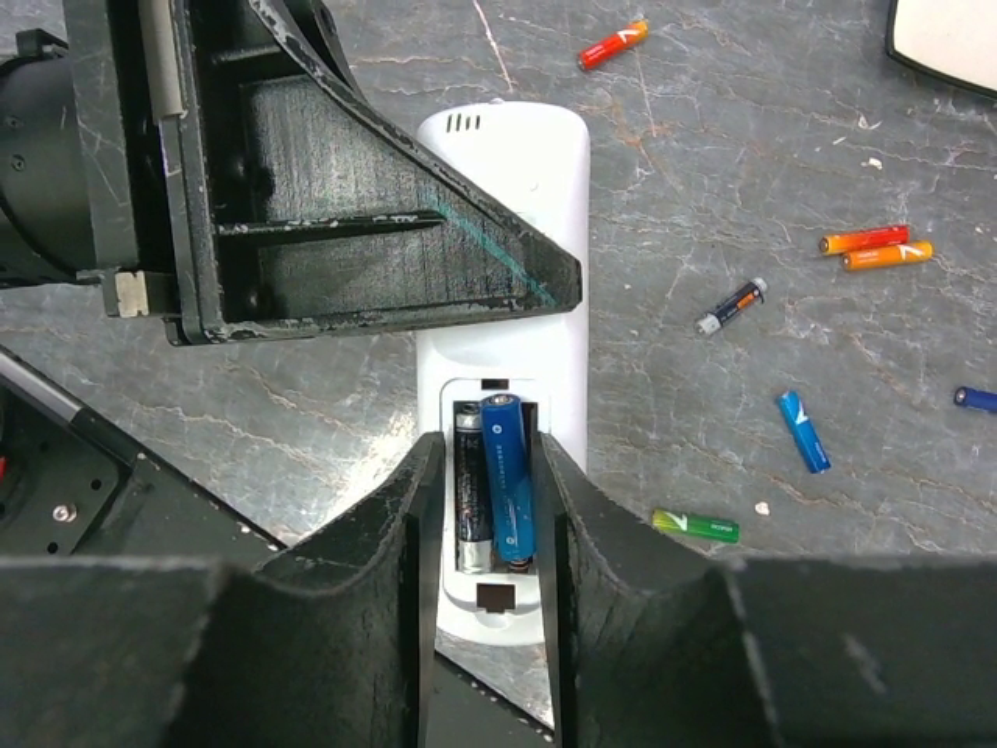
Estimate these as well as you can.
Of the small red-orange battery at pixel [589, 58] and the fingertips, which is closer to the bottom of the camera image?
the fingertips
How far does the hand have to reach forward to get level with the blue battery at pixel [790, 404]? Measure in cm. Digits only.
10.2
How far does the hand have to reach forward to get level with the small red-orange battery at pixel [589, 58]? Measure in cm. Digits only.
28.5
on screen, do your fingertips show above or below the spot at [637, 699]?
above
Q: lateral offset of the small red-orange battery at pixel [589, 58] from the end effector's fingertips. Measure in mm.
right: 61
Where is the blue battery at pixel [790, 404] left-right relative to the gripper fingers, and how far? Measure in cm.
right: 15.4
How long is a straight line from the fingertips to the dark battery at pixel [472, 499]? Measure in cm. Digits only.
1.4
